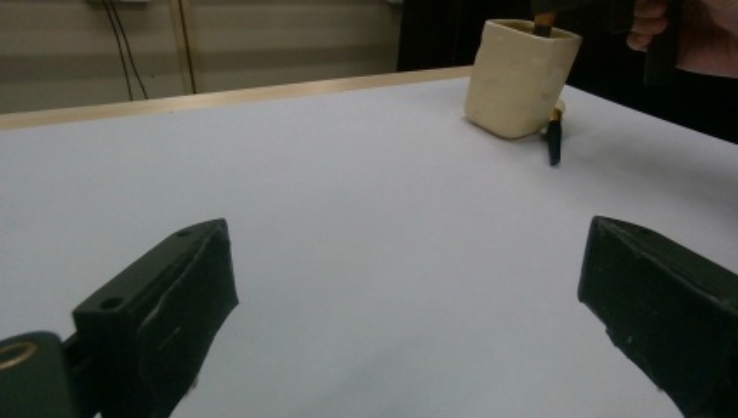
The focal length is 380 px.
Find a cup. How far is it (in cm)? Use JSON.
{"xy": [521, 79], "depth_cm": 37.9}
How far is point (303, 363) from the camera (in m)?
0.18
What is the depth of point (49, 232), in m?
0.23
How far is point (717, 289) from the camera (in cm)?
6.2
